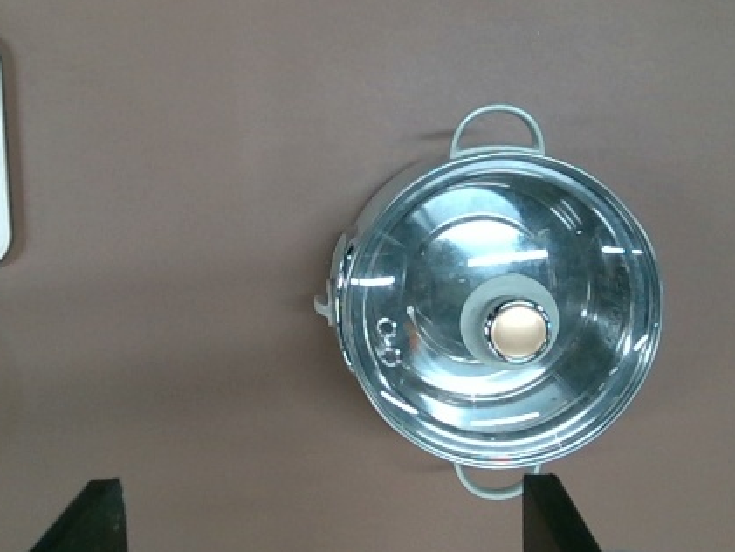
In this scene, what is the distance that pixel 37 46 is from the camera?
605 mm

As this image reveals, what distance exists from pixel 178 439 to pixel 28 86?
0.360 metres

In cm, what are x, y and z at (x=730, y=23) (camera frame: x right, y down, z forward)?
(33.5, -23.3, 60.6)

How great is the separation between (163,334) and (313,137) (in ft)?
0.771

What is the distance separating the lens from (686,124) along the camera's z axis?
0.621 m

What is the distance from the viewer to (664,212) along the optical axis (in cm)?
63.3

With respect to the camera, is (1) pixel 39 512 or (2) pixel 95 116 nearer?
(2) pixel 95 116

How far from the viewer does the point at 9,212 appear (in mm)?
625

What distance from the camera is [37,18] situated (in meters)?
0.601

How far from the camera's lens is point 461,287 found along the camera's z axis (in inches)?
23.26

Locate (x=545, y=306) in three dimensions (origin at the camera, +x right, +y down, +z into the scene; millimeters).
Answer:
(124, 21, 473)

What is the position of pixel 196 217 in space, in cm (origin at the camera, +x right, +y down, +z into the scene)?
(-16.0, -5.5, 63.0)

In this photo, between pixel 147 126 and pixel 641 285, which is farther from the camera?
pixel 147 126

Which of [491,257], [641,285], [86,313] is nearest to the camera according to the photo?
[641,285]

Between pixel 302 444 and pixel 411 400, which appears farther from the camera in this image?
pixel 302 444

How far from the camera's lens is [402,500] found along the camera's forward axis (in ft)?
2.210

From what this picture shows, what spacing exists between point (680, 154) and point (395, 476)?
0.410 metres

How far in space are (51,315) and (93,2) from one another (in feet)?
0.962

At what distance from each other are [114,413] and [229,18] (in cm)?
38.9

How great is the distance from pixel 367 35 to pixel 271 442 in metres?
0.396

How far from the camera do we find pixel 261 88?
61.3 centimetres

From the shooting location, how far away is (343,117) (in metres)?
0.617

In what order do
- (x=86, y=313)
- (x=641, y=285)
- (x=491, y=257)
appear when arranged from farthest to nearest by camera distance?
1. (x=86, y=313)
2. (x=491, y=257)
3. (x=641, y=285)
